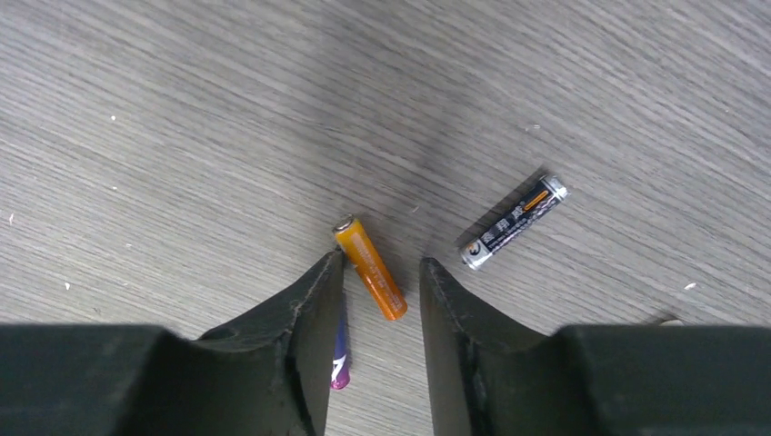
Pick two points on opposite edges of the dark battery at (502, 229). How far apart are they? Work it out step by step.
Physical size ~ 4.2 cm
Edges: (463, 262), (560, 181)
Size in pixels = sqrt((560 - 463)**2 + (262 - 181)**2) = 126 px
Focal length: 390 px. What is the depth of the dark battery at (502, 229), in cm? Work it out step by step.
Distance from the camera = focal length * physical size / size in pixels = 390 * 4.2 / 126 = 13.0 cm
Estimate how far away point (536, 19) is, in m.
0.12
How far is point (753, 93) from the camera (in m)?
0.12
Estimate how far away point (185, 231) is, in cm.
14.8
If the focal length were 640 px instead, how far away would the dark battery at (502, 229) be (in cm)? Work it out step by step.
Distance from the camera = focal length * physical size / size in pixels = 640 * 4.2 / 126 = 21.3 cm
